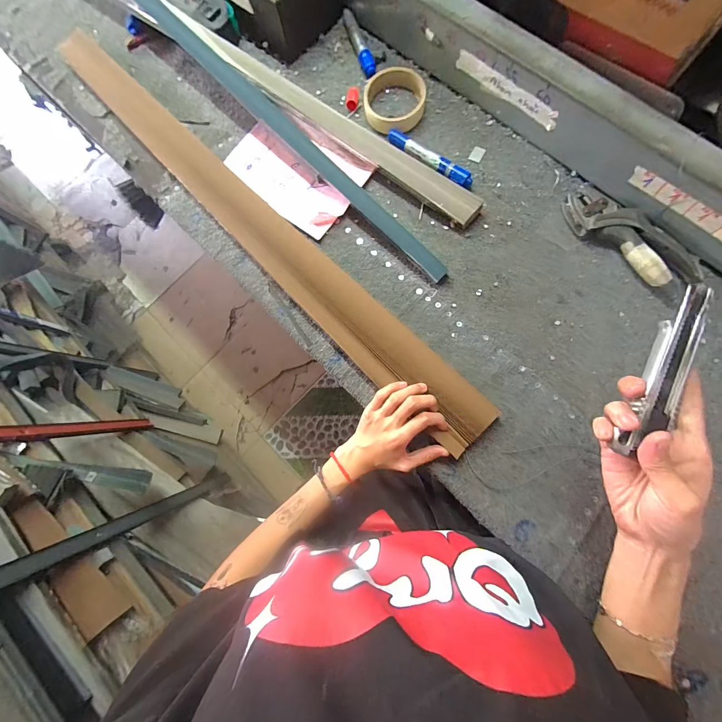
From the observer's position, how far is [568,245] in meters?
0.421

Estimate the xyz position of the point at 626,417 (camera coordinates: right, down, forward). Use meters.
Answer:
(0.204, 0.043, 0.250)

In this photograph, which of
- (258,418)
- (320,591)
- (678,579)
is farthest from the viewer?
(258,418)

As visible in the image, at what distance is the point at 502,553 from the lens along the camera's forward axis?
12.59 inches

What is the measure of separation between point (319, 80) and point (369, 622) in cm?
65.9

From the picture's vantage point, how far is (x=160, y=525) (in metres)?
0.742

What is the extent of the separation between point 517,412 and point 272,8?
2.038ft

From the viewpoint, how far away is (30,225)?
1374 millimetres

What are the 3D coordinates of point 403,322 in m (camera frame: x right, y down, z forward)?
(0.056, -0.051, 0.427)

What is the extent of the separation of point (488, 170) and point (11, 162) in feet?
8.256

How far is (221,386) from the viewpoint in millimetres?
1406

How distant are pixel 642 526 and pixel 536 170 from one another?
0.429 metres

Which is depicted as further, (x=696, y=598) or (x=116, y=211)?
(x=116, y=211)

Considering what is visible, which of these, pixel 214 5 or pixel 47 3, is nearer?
pixel 214 5

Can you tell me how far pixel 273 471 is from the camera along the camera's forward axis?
4.342 ft

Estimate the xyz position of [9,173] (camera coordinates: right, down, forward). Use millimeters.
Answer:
(-1811, -965, 1677)

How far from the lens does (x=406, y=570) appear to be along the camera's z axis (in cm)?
28.8

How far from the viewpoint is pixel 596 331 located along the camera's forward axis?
0.399 m

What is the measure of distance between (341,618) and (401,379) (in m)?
0.245

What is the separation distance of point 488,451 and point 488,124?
447 millimetres

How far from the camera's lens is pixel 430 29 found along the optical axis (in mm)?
422

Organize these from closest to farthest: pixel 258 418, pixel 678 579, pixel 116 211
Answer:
pixel 678 579
pixel 258 418
pixel 116 211

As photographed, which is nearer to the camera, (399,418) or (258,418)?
(399,418)
